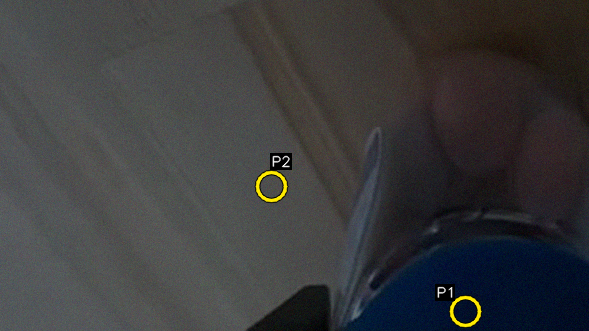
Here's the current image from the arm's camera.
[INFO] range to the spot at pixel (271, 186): 0.164 meters
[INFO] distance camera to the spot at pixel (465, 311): 0.071 meters
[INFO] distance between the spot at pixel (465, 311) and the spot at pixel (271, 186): 0.097 meters
